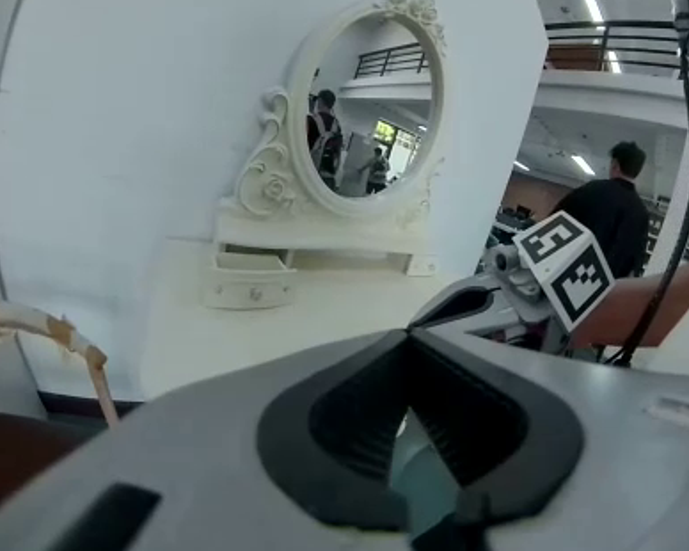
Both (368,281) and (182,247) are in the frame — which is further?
(368,281)

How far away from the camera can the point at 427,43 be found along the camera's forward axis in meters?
0.654

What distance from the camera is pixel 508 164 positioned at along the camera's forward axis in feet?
4.034

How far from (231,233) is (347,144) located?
45.6cm

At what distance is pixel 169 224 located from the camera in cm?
69.9

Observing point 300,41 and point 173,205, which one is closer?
point 300,41

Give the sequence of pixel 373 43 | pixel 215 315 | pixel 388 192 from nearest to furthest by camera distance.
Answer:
pixel 215 315 → pixel 373 43 → pixel 388 192

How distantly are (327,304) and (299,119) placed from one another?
1.562 feet

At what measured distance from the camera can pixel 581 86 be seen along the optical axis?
6.221 ft

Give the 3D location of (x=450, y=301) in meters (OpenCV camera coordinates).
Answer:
(0.106, 0.029, 0.264)

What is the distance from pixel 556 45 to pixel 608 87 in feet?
4.086

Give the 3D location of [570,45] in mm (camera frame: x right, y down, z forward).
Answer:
(3066, -3048, 1939)

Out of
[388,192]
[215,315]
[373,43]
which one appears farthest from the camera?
[388,192]

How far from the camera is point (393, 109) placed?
0.824m

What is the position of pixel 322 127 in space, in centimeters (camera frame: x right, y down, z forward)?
(-8.0, -43.0, 71.5)

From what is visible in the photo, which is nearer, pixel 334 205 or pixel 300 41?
pixel 300 41

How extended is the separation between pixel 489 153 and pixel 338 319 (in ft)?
3.598

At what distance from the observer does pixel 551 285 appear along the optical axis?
0.573ft

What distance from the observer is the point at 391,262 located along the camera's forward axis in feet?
3.444

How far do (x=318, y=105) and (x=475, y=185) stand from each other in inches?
34.68

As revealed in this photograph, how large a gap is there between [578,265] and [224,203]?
740mm

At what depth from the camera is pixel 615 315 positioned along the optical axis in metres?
0.202

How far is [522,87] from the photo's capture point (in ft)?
3.220
